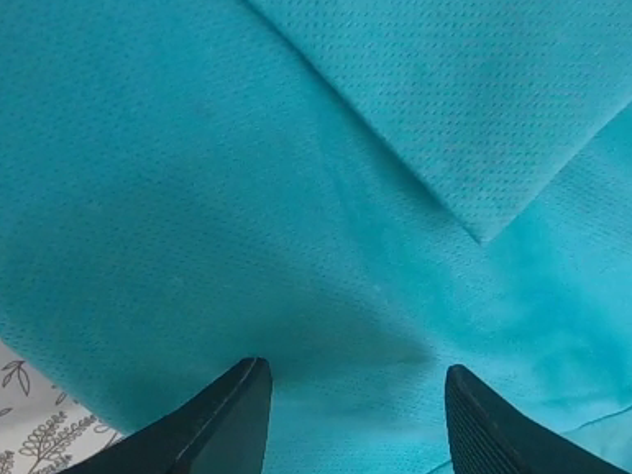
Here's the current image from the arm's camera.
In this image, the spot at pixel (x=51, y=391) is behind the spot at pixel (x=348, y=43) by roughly 0.022 m.
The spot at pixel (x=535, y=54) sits 0.128 m from the camera.
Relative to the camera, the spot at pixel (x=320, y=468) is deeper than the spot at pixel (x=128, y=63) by 0.059 m.
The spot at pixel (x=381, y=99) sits 0.129 m from the camera.
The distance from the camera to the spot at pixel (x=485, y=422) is 0.099 m.
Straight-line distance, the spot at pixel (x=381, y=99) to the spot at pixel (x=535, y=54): 0.032 m.
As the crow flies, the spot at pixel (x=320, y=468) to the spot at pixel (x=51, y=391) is 0.076 m.
